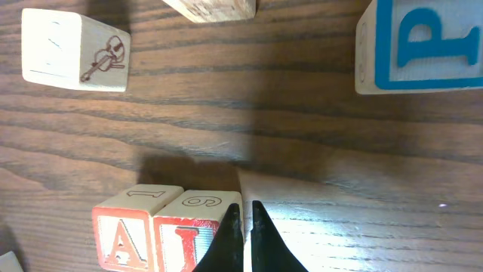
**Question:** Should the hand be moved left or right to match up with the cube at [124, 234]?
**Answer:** Left.

